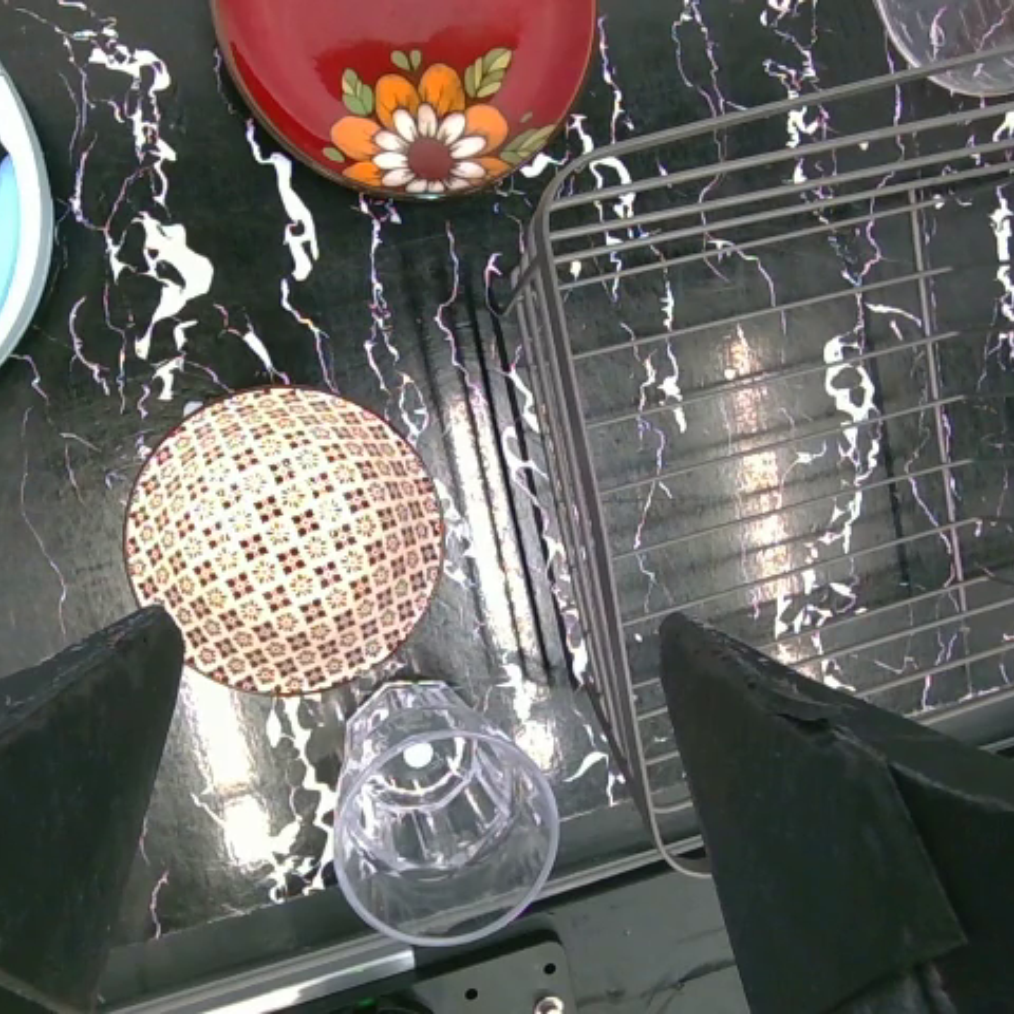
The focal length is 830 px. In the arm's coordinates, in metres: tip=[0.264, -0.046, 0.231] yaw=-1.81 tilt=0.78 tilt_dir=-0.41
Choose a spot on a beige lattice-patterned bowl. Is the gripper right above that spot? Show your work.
Beige lattice-patterned bowl: pixel (284, 518)
Going straight down, the gripper lands at: (357, 530)
Gap right in the picture ≈ -0.026 m
Gap up in the picture ≈ 0.005 m
Picture right, in the arm's axes = (cos(yaw), sin(yaw)) = (cos(-1.81), sin(-1.81)) = (-0.237, -0.972)
Picture up, in the arm's axes = (-sin(yaw), cos(yaw)) = (0.972, -0.237)
Move = gap right · picture right + gap up · picture up = -0.026 · (-0.237, -0.972) + 0.005 · (0.972, -0.237) = (0.011, 0.024) m
New position = tip + move = (0.264, -0.046) + (0.011, 0.024) = (0.275, -0.022) m
Length of the move = √(0.011² + 0.024²) = 0.026 m
Lined up (within 0.02 m)? 0.026 ≥ 0.02, so no
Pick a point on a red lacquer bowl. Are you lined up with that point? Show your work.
Red lacquer bowl: pixel (400, 96)
Going straight down, the gripper lands at: (357, 530)
Gap right in the picture ≈ 0.022 m
Gap up in the picture ≈ 0.175 m
Picture right, in the arm's axes = (cos(yaw), sin(yaw)) = (cos(-1.81), sin(-1.81)) = (-0.237, -0.972)
Picture up, in the arm's axes = (-sin(yaw), cos(yaw)) = (0.972, -0.237)
Move = gap right · picture right + gap up · picture up = 0.022 · (-0.237, -0.972) + 0.175 · (0.972, -0.237) = (0.165, -0.063) m
New position = tip + move = (0.264, -0.046) + (0.165, -0.063) = (0.429, -0.109) m
Length of the move = √(0.165² + (-0.063)²) = 0.177 m
Lined up (within 0.02 m)? 0.177 ≥ 0.02, so no
